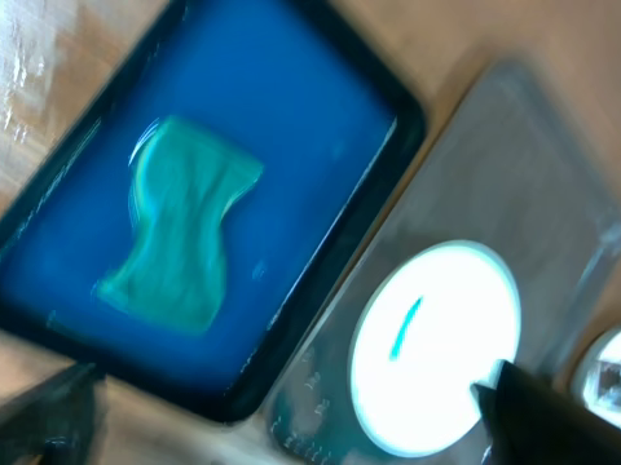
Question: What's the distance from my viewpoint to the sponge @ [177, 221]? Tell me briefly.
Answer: About 9.8 inches from the camera.

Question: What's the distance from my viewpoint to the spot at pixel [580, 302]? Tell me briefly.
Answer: About 19.1 inches from the camera.

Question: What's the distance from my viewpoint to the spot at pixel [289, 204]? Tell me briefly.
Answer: About 12.1 inches from the camera.

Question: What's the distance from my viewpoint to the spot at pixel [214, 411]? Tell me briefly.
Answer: About 11.4 inches from the camera.

